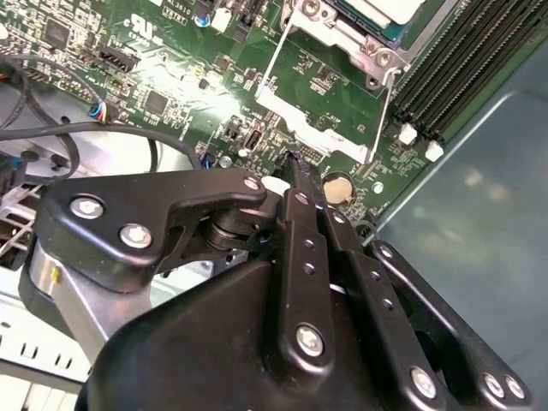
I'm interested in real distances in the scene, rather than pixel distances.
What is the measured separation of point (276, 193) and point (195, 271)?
0.058m

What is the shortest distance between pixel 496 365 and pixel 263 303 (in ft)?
0.224

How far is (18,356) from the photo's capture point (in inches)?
7.62

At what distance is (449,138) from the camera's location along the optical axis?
205 millimetres

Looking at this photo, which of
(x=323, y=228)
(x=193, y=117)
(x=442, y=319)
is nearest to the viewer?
(x=442, y=319)

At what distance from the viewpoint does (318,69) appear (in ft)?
0.613

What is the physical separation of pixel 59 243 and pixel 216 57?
0.145 metres

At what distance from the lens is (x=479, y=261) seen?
0.157 meters

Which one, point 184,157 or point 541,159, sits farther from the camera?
point 184,157

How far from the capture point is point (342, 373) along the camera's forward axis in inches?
2.78

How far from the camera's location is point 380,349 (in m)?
0.074

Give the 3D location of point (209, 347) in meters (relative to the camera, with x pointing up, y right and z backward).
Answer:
(-0.027, -0.012, -0.062)

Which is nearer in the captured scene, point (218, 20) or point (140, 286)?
point (140, 286)

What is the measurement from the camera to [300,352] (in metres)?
0.061

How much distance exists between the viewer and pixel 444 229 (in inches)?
7.27

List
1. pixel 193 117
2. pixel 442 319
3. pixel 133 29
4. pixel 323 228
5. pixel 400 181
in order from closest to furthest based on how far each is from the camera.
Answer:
pixel 442 319 → pixel 323 228 → pixel 133 29 → pixel 193 117 → pixel 400 181

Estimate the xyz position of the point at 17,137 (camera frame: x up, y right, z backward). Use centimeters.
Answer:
(3.7, -14.3, -18.7)

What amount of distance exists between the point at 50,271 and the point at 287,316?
0.171 ft

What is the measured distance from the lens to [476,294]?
151 mm

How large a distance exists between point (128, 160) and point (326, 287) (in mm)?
193

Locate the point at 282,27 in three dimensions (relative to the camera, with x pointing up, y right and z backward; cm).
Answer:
(9.0, 0.5, -17.4)

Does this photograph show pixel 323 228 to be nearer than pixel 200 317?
No

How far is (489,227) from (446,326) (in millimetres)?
83
